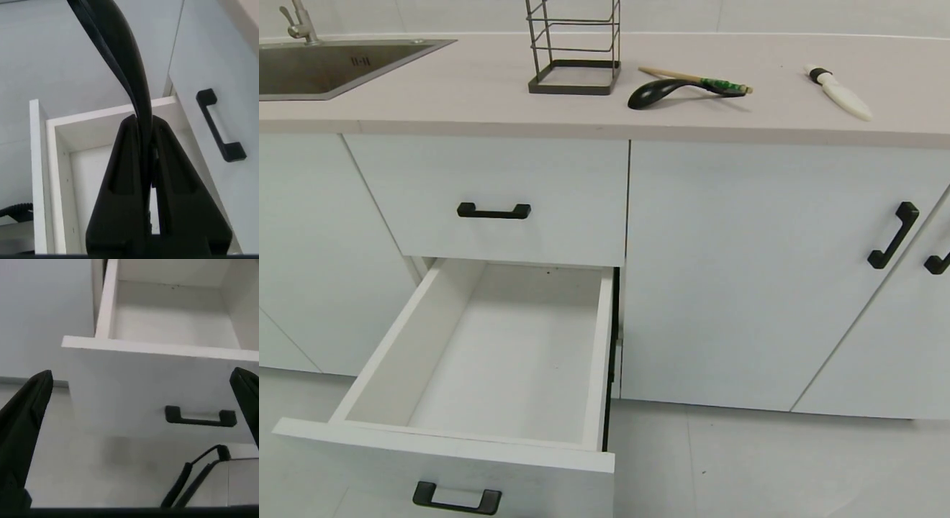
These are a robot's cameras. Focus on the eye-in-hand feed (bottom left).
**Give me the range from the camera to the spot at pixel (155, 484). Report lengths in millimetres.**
633 millimetres

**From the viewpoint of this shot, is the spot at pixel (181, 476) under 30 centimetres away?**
no

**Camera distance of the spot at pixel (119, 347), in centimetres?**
24.1 centimetres

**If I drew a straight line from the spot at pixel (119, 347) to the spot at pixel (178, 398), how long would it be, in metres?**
0.113 metres

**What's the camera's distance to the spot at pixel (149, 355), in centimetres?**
24.1 centimetres

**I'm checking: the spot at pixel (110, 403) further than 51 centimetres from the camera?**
no

